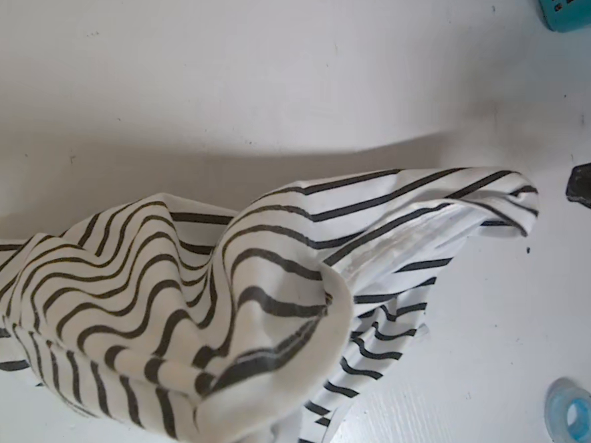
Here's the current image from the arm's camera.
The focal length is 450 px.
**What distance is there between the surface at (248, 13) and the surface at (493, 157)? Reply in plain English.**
I get 25.6 cm.

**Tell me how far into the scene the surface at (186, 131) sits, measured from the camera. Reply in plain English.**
It's 31.9 cm away.

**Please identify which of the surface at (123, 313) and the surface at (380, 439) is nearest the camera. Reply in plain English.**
The surface at (123, 313), I think.

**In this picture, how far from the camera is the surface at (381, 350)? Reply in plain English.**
Roughly 34.9 cm from the viewpoint.

